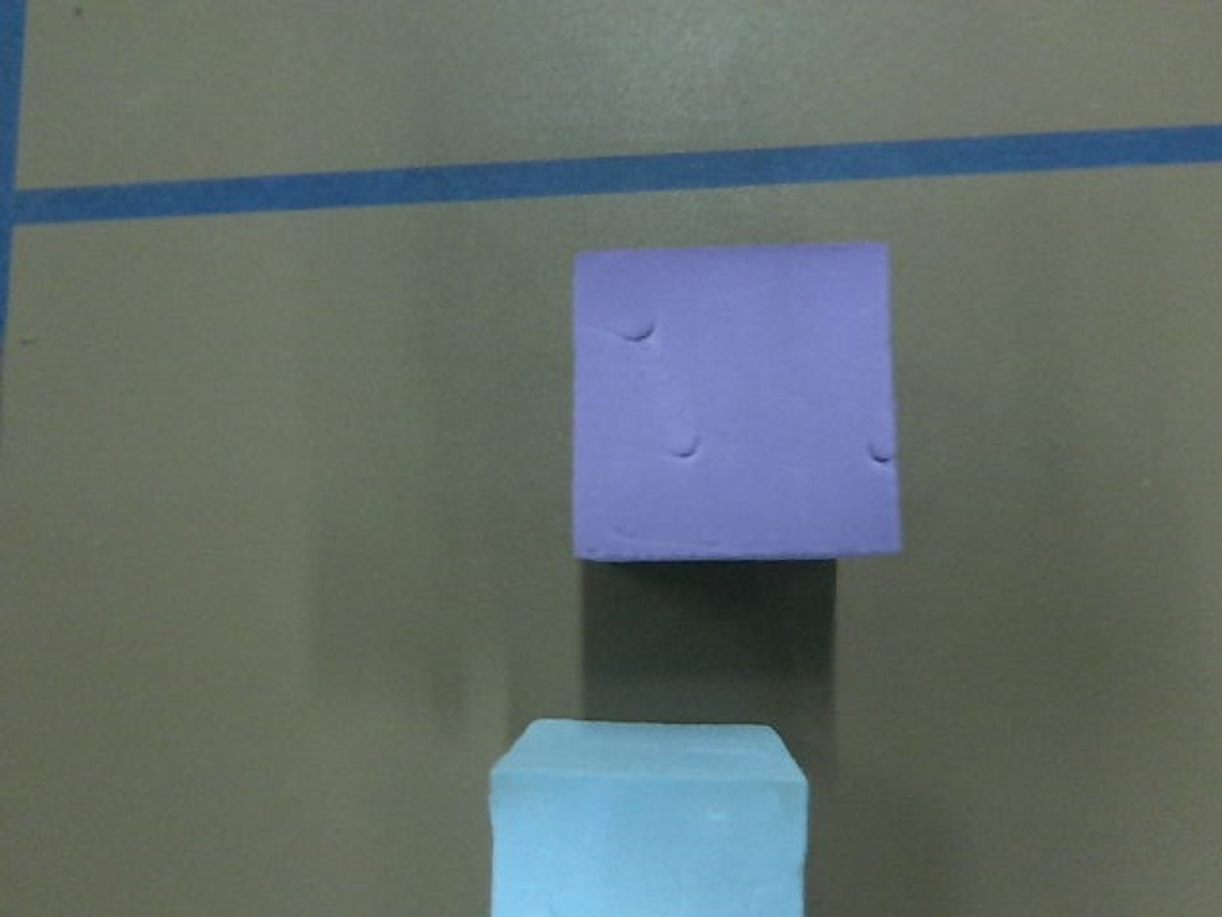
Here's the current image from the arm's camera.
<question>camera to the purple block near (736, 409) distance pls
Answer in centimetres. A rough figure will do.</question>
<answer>17 centimetres</answer>
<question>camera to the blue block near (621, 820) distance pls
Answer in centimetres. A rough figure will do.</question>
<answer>16 centimetres</answer>
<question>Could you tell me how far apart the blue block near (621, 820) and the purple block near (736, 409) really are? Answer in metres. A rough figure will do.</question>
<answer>0.08 metres</answer>
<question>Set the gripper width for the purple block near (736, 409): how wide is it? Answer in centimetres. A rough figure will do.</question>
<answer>6 centimetres</answer>
